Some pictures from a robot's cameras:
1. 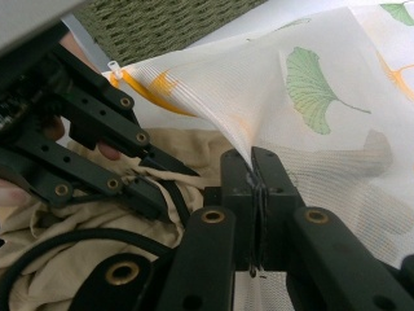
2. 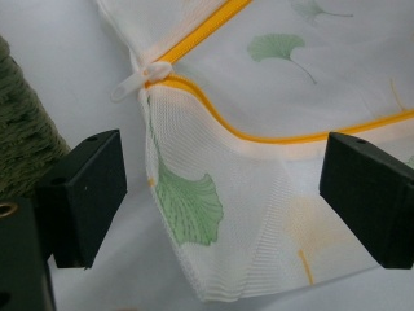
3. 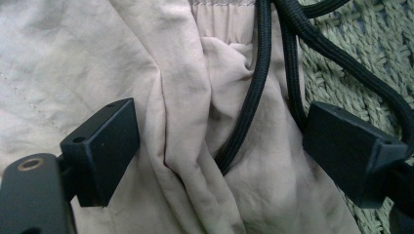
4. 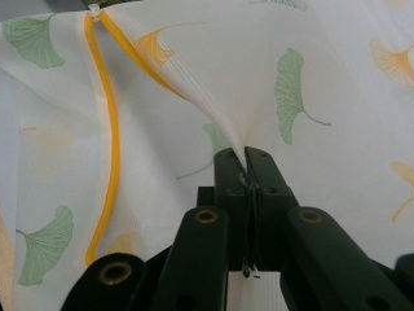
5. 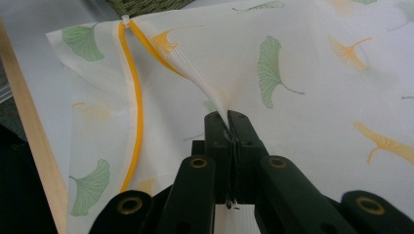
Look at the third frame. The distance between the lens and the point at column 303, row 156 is 95 millimeters.
